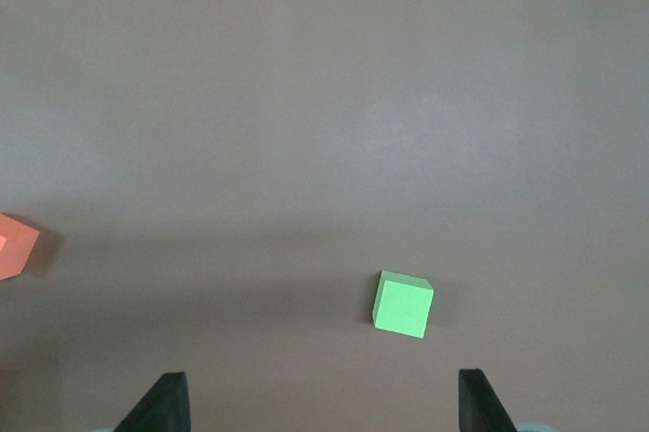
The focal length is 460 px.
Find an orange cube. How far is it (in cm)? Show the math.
Location: (2, 240)
Opposite edges: (5, 216), (5, 278)
Apparent size = 278 - 216 = 62 px
True size ≈ 7.8 cm
Distance = focal length · true size / apparent size = 460 · 7.8 / 62 = 57.9 cm
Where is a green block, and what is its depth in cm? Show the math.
Location: (403, 296)
Opposite edges: (396, 331), (409, 275)
Apparent size = √((409 - 396)² + (331 - 275)²) = 57 px
True size ≈ 7.0 cm
Distance = focal length · true size / apparent size = 460 · 7.0 / 57 = 56.5 cm
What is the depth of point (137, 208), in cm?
59.4
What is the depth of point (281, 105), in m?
0.59
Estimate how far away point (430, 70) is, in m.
0.59
